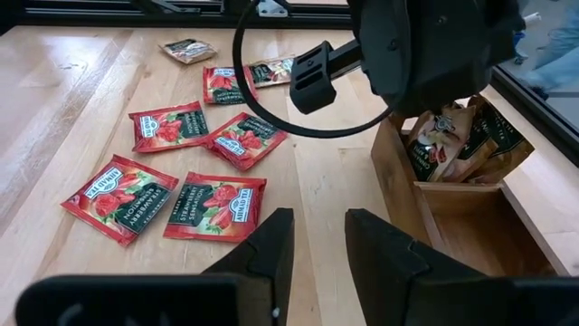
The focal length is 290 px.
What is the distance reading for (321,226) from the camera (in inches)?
9.51

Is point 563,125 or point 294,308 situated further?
point 563,125

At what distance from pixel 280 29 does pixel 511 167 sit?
1.386 feet

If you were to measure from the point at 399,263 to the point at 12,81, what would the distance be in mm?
492

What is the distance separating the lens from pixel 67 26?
476 mm

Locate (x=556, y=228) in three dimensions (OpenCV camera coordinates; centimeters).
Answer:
(23.1, 5.6, 25.2)

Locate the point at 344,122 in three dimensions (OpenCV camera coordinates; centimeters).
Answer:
(6.2, -4.8, 33.9)

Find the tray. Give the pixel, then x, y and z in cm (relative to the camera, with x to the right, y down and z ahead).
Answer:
[452, 210], at (13.1, 3.8, 23.5)

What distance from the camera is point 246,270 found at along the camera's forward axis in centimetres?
6.0

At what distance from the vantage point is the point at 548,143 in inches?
13.09

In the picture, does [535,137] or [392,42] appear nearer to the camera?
[392,42]

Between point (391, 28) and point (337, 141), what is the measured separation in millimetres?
183

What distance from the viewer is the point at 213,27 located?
0.50 meters

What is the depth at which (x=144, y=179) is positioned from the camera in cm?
25.4

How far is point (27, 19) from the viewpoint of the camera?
0.46 meters

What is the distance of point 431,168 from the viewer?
233 millimetres

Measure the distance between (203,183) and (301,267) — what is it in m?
0.12

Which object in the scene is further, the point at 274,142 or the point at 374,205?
the point at 274,142
